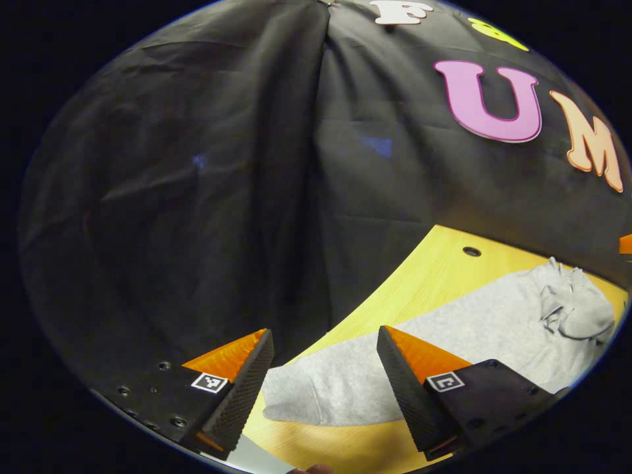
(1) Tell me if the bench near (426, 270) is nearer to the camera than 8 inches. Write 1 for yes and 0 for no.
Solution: 0
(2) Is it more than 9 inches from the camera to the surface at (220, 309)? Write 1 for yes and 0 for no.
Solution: 1
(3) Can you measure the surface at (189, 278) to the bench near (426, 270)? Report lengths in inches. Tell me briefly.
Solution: About 19.3 inches.
